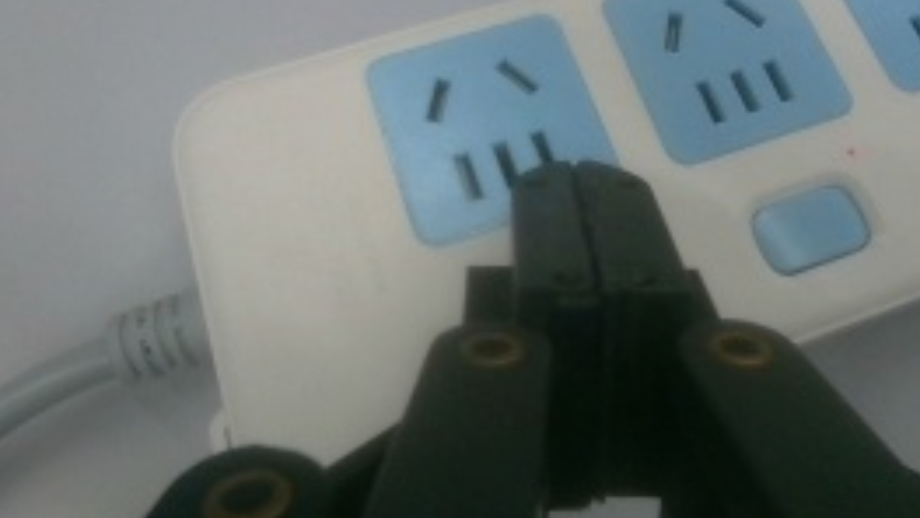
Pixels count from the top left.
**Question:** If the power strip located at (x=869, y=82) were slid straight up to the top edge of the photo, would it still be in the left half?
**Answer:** No

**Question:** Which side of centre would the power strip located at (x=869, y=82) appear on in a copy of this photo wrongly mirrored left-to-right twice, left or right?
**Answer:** Right

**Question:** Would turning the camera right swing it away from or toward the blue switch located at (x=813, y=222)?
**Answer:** Toward

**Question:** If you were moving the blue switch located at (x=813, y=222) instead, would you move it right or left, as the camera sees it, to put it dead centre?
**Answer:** Left

